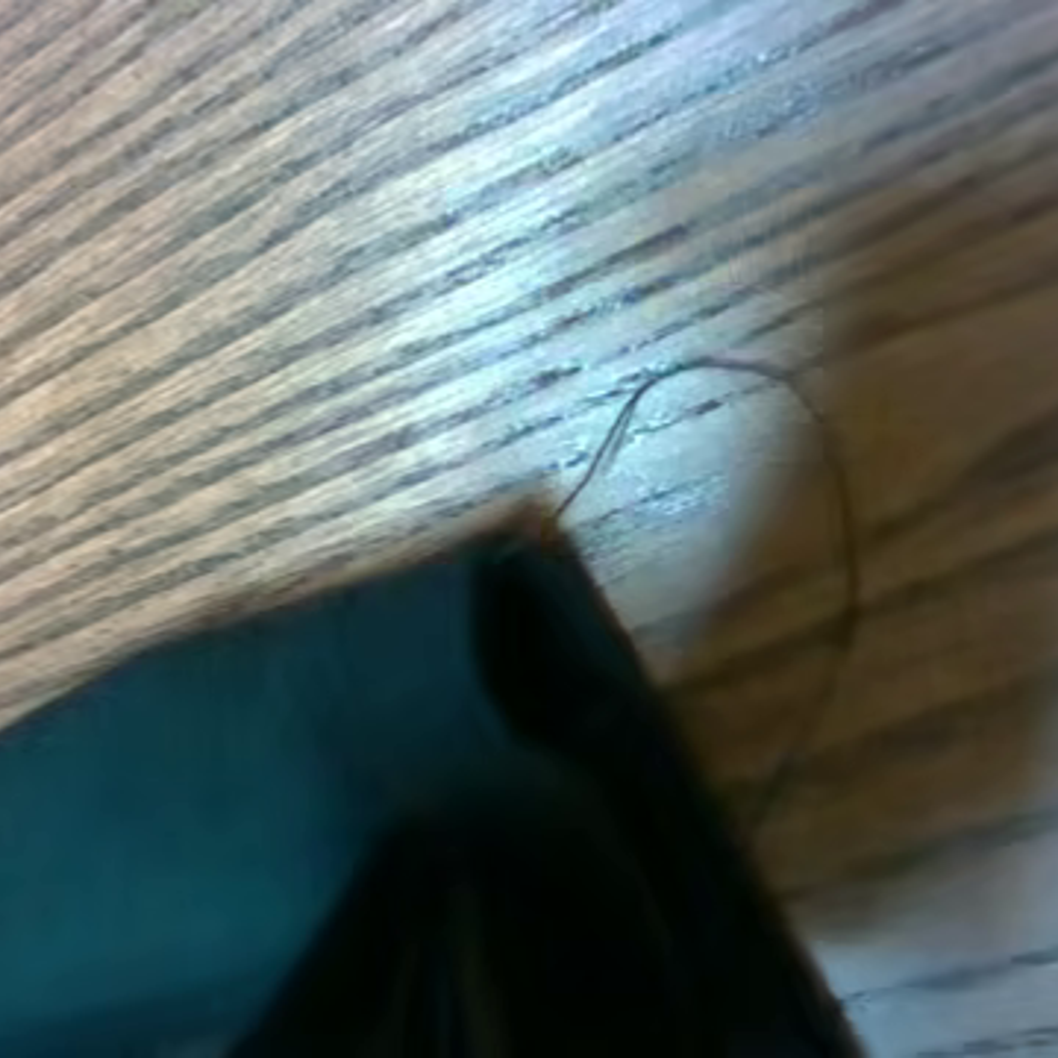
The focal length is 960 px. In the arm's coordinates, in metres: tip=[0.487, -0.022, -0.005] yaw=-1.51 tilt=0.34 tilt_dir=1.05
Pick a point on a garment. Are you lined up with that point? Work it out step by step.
Garment: at (345, 839)
Spot straight below the gripper: (436, 875)
Offset right in the picture ≈ -0.010 m
Offset up in the picture ≈ 0.002 m
Picture right, in the arm's axes = (cos(yaw), sin(yaw)) = (cos(-1.51), sin(-1.51)) = (0.061, -0.998)
Picture up, in the arm's axes = (-sin(yaw), cos(yaw)) = (0.998, 0.061)
Move = offset right × picture right + offset up × picture up = -0.010 × (0.061, -0.998) + 0.002 × (0.998, 0.061) = (0.001, 0.010) m
New position = tip + move = (0.487, -0.022) + (0.001, 0.010) = (0.488, -0.012) m
Distance to move = √(0.001² + 0.010²) = 0.010 m
Lined up (within 0.02 m)? 0.010 < 0.02, so yes
